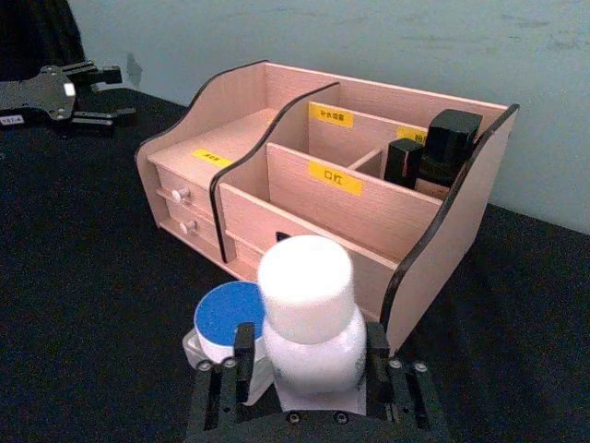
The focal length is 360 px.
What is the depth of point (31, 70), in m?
0.846
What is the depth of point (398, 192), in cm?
24.9
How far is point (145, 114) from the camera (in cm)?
69.7
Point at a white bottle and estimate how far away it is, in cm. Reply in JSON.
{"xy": [314, 332], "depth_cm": 12.3}
